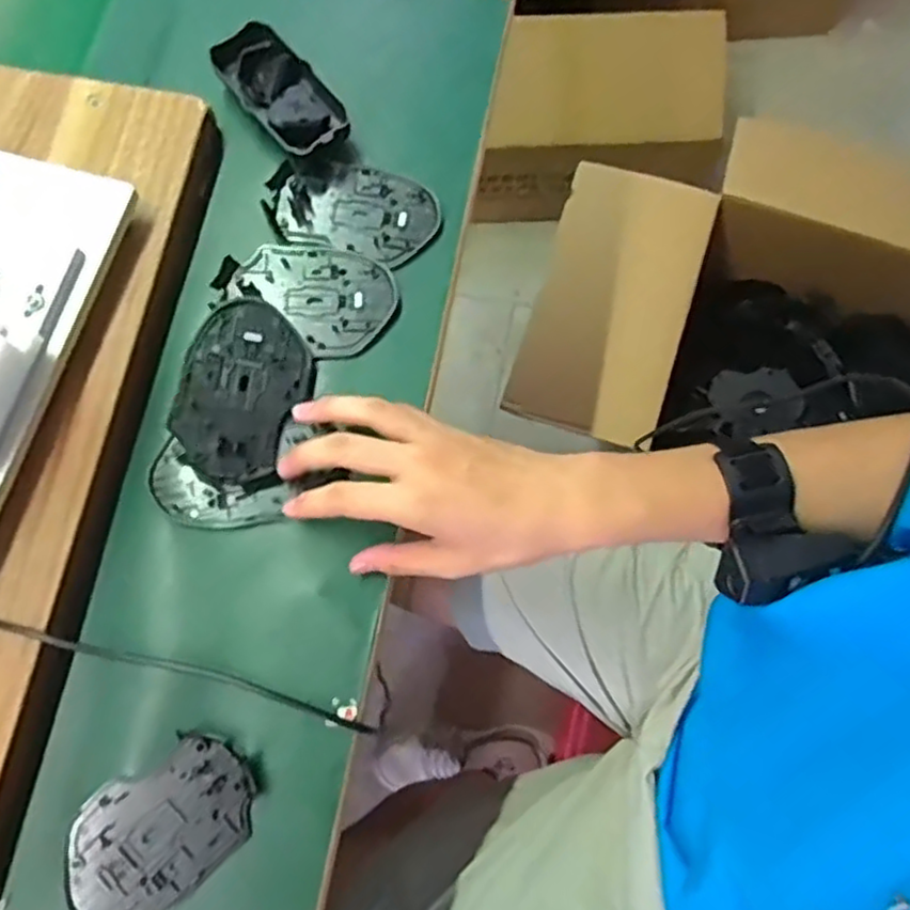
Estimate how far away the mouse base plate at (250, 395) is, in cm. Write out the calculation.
Edges: (276, 309), (204, 480)
Real span ≈ 11.7 cm
Span in pixels = sqrt((276 - 204)^2 + (480 - 309)^2) = 186 px
Focal length ≈ 740 px
Depth = focal length * real span / span in pixels = 740 * 11.7 / 186 = 46.5 cm
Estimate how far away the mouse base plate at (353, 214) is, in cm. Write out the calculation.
Edges: (265, 183), (440, 230)
Real span ≈ 12.4 cm
Span in pixels = sqrt((440 - 265)^2 + (230 - 183)^2) = 181 px
Depth = focal length * real span / span in pixels = 740 * 12.4 / 181 = 50.7 cm
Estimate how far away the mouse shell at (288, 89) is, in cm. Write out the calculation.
Edges: (228, 37), (333, 143)
Real span ≈ 10.4 cm
Span in pixels = sqrt((333 - 228)^2 + (143 - 37)^2) = 149 px
Depth = focal length * real span / span in pixels = 740 * 10.4 / 149 = 51.7 cm
